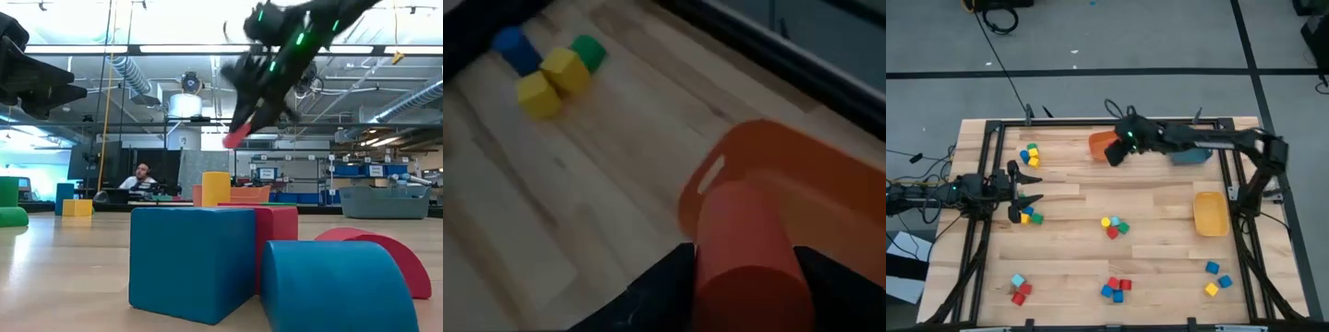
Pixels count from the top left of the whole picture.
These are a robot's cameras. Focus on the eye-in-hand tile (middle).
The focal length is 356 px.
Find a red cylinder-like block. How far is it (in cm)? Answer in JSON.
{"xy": [745, 272], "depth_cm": 8.4}
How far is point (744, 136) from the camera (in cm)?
24.5
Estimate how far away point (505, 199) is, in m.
0.333
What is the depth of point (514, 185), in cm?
33.8
